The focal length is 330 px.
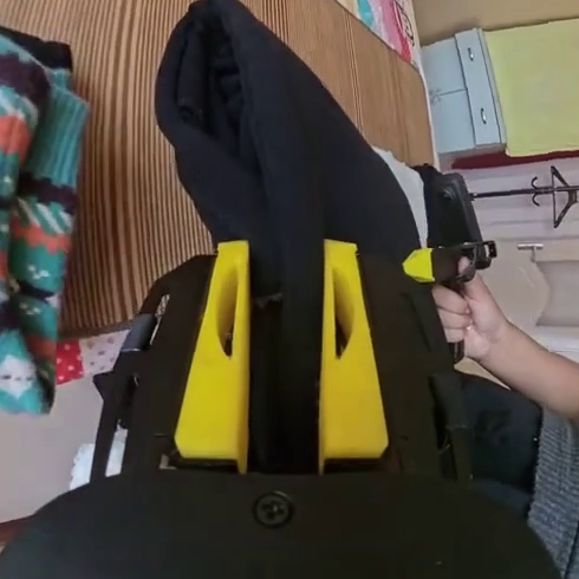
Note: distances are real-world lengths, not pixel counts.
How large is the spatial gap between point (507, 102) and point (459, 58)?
453mm

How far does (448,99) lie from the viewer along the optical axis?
1876 mm

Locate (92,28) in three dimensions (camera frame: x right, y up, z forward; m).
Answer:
(-0.268, 0.340, 0.308)

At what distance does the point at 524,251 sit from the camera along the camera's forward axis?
7.111 ft

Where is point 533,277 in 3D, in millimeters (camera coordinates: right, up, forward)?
(1895, 50, 2180)

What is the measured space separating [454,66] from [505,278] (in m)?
1.645

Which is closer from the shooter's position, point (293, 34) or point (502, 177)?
point (293, 34)

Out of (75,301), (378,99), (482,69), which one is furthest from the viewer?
(482,69)

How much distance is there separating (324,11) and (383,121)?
1.235 feet

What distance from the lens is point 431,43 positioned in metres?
1.852

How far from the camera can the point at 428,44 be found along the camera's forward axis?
72.98 inches

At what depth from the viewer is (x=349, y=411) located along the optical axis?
0.233 feet

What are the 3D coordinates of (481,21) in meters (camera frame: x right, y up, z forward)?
(1.341, 1.793, 1.567)

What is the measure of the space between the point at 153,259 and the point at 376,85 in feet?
2.847

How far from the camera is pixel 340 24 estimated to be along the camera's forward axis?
73.4cm

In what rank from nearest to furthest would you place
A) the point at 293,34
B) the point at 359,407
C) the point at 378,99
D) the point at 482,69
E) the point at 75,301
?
the point at 359,407 → the point at 75,301 → the point at 293,34 → the point at 378,99 → the point at 482,69

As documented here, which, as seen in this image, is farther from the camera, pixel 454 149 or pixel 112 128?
pixel 454 149

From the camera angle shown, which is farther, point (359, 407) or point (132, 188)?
point (132, 188)

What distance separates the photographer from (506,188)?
2.094 meters

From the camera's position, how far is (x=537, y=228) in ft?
6.716

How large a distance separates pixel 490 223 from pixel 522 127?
800 mm

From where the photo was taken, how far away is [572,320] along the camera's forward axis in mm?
2048

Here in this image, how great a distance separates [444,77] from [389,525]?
2.565m
